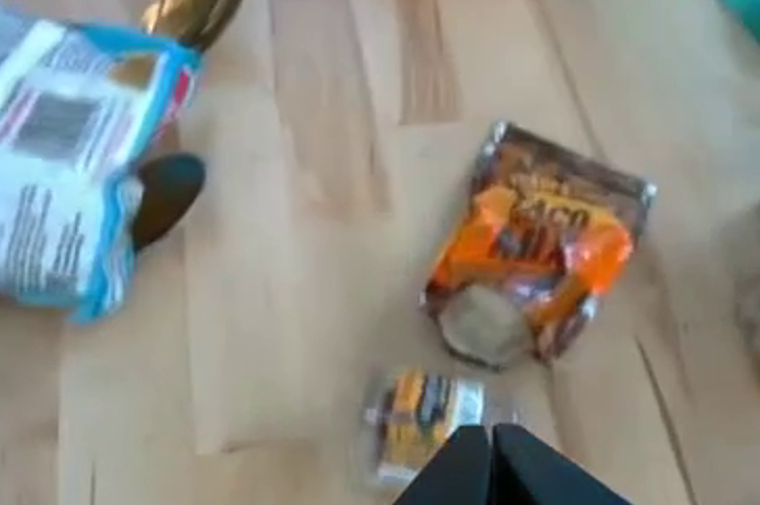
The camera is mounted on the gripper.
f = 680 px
Does the barcode label seen at (59, 122) surpass 5 cm in width? Write 1 for yes and 0 for no. -> 0
Depth estimate for the barcode label seen at (59, 122), please. -> approximately 23.2 cm
